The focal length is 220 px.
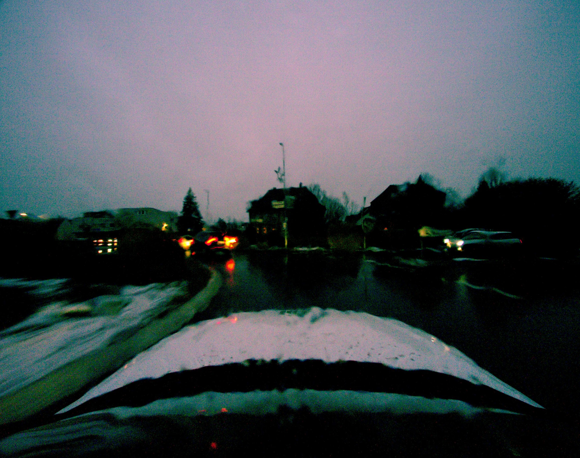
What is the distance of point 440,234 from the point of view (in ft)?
32.6

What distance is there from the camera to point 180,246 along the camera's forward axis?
644cm

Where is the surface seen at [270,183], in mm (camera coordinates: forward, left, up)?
(17683, 1902, 3586)

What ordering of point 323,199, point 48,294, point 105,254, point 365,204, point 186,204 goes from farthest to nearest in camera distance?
1. point 186,204
2. point 323,199
3. point 365,204
4. point 105,254
5. point 48,294

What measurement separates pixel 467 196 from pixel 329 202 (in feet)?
40.1

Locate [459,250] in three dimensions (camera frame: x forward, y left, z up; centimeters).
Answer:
(1077, -821, -110)

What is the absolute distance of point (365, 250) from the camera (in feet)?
49.7

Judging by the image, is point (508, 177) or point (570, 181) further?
point (570, 181)

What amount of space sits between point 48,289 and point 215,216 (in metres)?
35.9

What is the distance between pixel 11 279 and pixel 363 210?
1604 cm

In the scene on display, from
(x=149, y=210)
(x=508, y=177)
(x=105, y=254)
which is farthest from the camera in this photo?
(x=149, y=210)

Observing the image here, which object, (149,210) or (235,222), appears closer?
(235,222)

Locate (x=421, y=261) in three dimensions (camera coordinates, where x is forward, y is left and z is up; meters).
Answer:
(9.32, -5.48, -1.45)

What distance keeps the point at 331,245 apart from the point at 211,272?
11.0 m

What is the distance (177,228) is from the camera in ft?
188

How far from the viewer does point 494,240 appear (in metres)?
12.3

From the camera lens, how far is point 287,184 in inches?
692

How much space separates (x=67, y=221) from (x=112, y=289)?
358 ft

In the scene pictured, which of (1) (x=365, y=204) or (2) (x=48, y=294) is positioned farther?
(1) (x=365, y=204)

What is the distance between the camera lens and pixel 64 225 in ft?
257

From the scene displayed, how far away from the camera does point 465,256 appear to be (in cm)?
1011

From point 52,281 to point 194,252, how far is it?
3.30 meters

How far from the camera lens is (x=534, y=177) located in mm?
26357
